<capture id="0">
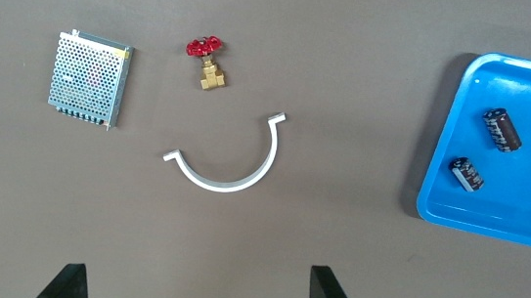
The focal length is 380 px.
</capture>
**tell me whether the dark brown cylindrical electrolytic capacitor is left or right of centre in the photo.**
right

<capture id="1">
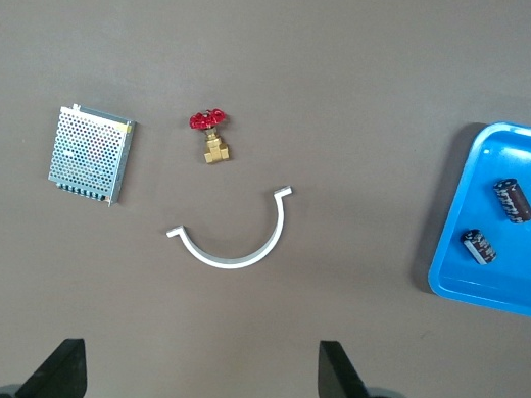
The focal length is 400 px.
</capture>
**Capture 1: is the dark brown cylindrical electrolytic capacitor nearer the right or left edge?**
right

